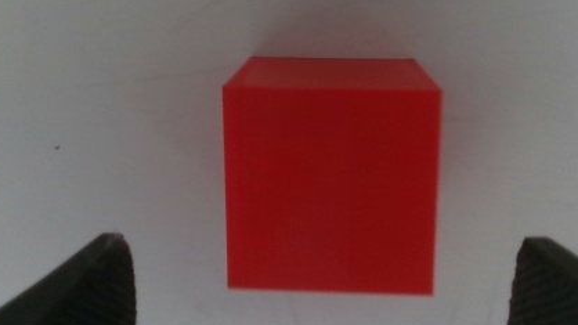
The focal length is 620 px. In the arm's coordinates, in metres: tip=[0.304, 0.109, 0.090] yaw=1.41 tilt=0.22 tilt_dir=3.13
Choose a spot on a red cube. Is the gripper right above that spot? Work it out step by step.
Red cube: pixel (331, 173)
Where the gripper would land: (319, 254)
Gap right in the image ~ 0.003 m
Gap up in the image ~ 0.019 m
Image right, in the arm's axes = (cos(yaw), sin(yaw)) = (cos(1.41), sin(1.41)) = (0.160, 0.987)
Image up, in the arm's axes = (-sin(yaw), cos(yaw)) = (-0.987, 0.160)
Move = gap right * image right + gap up * image up = 0.003 * (0.160, 0.987) + 0.019 * (-0.987, 0.160) = (-0.018, 0.006) m
Goal = tip + move = (0.304, 0.109) + (-0.018, 0.006) = (0.286, 0.115) m
Length of the move = sqrt((-0.018)**2 + 0.006**2) = 0.019 m
Lined up (within 0.02 m)? 0.019 < 0.02, so yes
